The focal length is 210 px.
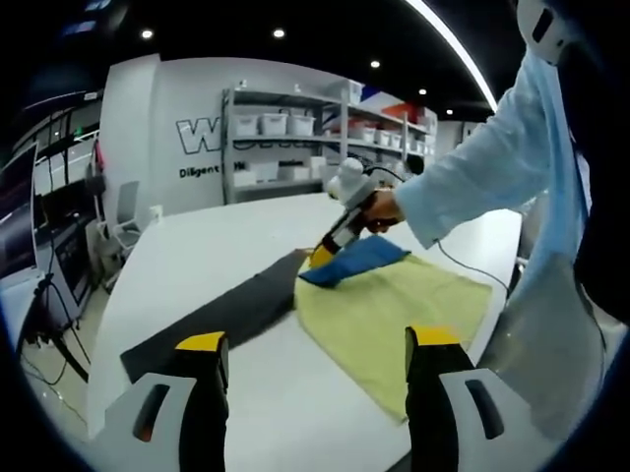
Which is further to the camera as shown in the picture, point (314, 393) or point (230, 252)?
point (230, 252)

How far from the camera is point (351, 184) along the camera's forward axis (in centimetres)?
34.0

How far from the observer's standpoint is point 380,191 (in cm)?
35.6

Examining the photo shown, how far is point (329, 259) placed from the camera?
0.32m

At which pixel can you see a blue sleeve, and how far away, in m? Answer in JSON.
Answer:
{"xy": [356, 261], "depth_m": 0.479}

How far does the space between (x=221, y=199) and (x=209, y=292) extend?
8.205 ft

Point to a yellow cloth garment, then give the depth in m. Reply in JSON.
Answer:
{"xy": [395, 310], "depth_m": 0.320}

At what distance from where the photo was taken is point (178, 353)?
7.0 centimetres

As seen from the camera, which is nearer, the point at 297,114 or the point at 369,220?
the point at 369,220

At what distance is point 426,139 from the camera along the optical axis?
4003mm

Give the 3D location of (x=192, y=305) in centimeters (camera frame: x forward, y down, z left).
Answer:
(31.0, 12.5, 22.6)

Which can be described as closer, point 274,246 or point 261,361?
point 261,361

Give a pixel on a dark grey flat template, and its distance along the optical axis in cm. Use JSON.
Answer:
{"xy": [220, 315], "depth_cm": 29.7}

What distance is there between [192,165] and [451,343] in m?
2.83

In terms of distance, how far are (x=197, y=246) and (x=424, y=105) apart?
5.65 meters

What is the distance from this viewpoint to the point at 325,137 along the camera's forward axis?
2.40 meters

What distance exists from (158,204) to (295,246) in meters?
2.44

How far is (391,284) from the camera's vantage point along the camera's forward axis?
390 mm

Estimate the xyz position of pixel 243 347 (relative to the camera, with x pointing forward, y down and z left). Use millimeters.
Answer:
(243, 154, 103)

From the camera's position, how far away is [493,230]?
0.73 m
